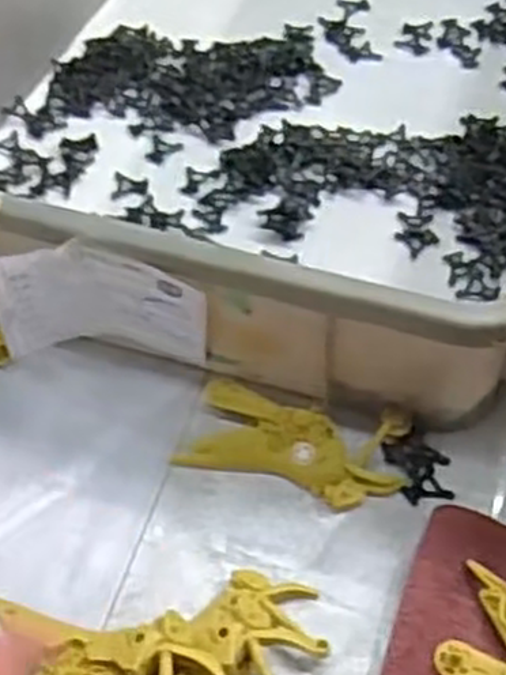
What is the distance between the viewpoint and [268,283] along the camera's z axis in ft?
1.50

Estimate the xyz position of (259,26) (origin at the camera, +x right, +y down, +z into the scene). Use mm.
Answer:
(5, -215, 725)

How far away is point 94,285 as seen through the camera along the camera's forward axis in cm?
48.6

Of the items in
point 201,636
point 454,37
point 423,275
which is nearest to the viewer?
point 201,636

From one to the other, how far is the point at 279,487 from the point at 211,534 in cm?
3.9

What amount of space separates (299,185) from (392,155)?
0.201 ft

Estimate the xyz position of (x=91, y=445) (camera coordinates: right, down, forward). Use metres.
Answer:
(-0.077, 0.052, 0.499)

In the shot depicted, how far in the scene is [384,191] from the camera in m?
0.61

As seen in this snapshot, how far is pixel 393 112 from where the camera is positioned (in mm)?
656

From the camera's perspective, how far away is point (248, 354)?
50.6cm

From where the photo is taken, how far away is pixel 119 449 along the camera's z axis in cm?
49.7

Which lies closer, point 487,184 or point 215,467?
point 215,467

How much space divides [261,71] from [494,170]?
0.17 meters

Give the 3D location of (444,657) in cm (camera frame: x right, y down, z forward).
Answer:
(7.8, 13.0, 41.6)

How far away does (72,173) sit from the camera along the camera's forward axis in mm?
618

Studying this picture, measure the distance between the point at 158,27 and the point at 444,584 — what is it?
447 millimetres

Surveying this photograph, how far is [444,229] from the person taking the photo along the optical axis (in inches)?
22.97

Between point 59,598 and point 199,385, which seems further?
point 199,385

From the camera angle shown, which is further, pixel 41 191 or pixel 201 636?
pixel 41 191

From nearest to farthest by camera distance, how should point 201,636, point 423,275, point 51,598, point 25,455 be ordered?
point 201,636
point 51,598
point 25,455
point 423,275

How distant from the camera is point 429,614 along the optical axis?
427mm

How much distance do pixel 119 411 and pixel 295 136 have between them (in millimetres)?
215

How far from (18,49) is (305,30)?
0.19m
